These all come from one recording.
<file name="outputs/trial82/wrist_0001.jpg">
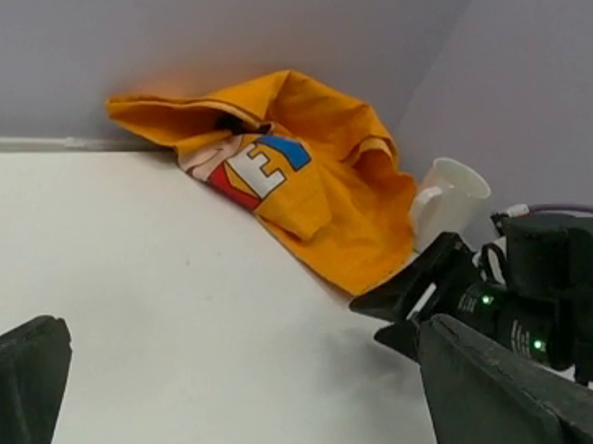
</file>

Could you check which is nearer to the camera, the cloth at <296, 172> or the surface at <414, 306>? The surface at <414, 306>.
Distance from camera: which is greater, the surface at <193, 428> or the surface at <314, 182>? The surface at <314, 182>.
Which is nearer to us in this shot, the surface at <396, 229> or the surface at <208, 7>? The surface at <208, 7>.
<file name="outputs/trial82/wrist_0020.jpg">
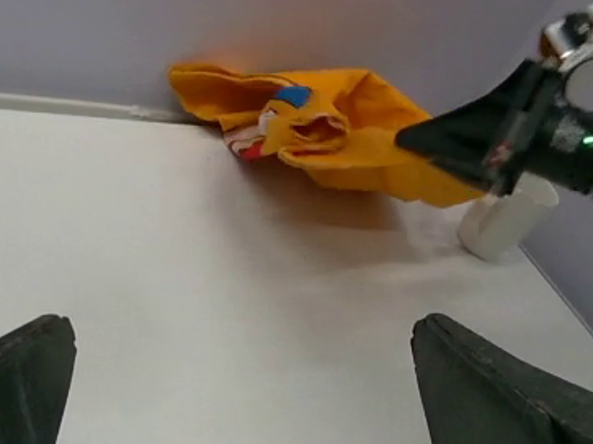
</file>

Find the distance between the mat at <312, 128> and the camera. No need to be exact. 660 mm.
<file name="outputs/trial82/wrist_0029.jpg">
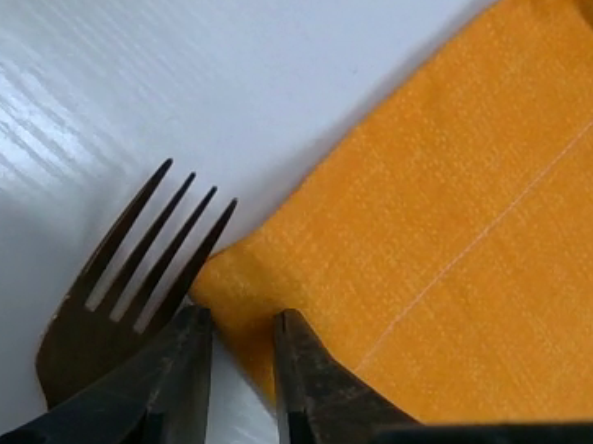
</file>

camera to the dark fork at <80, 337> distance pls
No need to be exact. 140 mm.
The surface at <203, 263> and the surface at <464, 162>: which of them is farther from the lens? The surface at <464, 162>.
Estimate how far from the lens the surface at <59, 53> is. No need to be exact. 139 mm.
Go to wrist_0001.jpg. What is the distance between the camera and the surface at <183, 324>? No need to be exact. 584 mm.
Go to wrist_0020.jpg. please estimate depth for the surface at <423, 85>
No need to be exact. 968 mm.
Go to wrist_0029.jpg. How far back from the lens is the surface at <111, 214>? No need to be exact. 143 mm.
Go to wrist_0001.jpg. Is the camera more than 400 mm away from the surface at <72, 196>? Yes.
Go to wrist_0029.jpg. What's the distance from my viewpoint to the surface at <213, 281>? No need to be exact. 150 mm.
